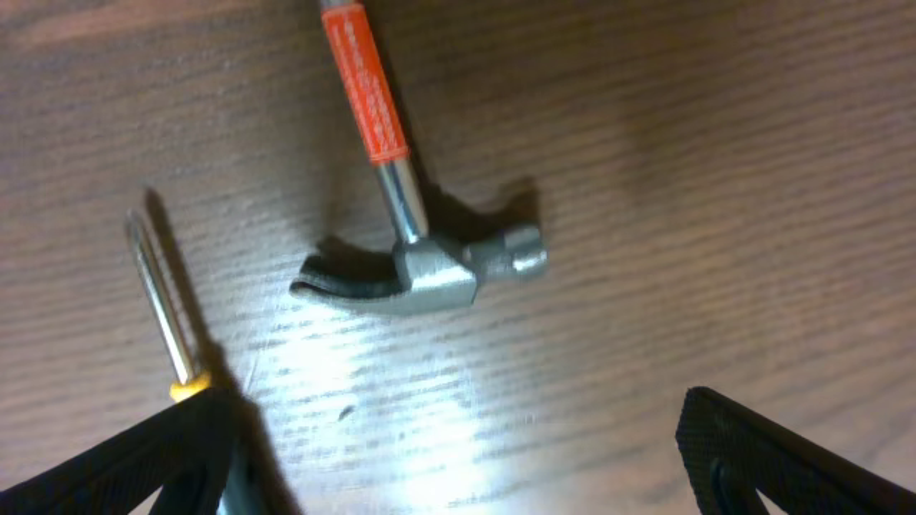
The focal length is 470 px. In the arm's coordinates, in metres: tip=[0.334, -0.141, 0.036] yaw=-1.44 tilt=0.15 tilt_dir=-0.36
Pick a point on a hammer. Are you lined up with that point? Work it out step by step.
Hammer: at (444, 266)
Where the gripper would land: (443, 324)
Error right in the image ~ -0.001 m
Error up in the image ~ 0.023 m
Image right, in the arm's axes = (cos(yaw), sin(yaw)) = (cos(-1.44), sin(-1.44)) = (0.130, -0.991)
Image up, in the arm's axes = (-sin(yaw), cos(yaw)) = (0.991, 0.130)
Move = error right * image right + error up * image up = -0.001 * (0.130, -0.991) + 0.023 * (0.991, 0.130) = (0.023, 0.004) m
Goal = tip + move = (0.334, -0.141) + (0.023, 0.004) = (0.357, -0.137) m
Distance to move = sqrt(0.023**2 + 0.004**2) = 0.023 m
Lined up (within 0.02 m)? 0.023 >= 0.02, so no
